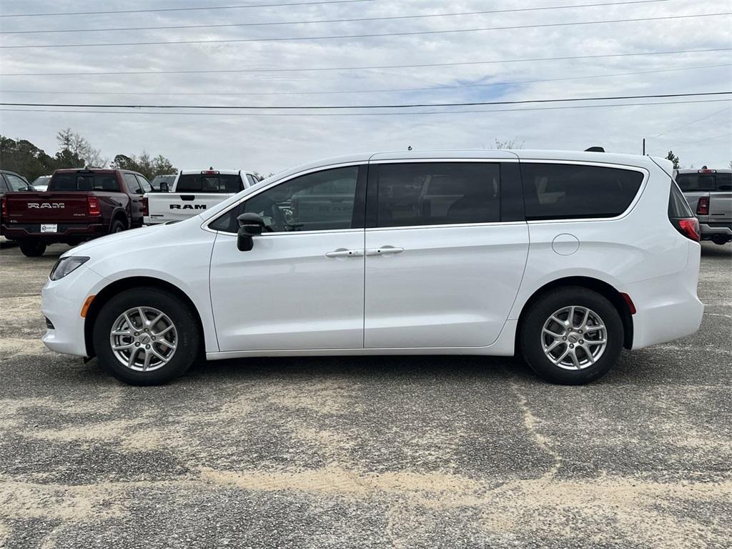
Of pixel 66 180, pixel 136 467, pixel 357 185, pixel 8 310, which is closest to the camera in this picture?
pixel 136 467

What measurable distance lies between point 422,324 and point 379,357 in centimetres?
105

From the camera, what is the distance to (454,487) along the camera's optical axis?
319 centimetres

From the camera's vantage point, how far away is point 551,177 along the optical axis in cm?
484

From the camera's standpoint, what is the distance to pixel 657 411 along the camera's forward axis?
14.0ft

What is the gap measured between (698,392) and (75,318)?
4.79 m

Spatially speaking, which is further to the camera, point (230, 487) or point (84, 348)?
point (84, 348)

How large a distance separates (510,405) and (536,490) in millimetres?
1232

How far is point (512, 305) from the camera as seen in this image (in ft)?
15.5

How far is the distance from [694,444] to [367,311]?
2327 millimetres

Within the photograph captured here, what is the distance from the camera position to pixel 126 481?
326 centimetres

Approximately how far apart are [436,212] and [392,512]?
247cm

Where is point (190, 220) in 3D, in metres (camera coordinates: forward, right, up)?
(4.80, -1.37, 0.42)

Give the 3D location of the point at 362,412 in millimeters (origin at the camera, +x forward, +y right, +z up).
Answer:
(4250, -27, -955)

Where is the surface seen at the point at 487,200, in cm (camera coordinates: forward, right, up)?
(480, 95, 58)

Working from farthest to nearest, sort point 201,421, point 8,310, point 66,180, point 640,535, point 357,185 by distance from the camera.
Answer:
point 66,180
point 8,310
point 357,185
point 201,421
point 640,535

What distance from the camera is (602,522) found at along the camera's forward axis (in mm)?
2857

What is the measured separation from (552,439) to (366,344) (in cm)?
156

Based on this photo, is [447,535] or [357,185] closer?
[447,535]

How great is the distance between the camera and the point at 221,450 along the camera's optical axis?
3629mm

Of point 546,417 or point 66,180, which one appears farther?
point 66,180

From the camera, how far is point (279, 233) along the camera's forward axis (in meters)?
4.72

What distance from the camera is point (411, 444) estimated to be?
371 cm
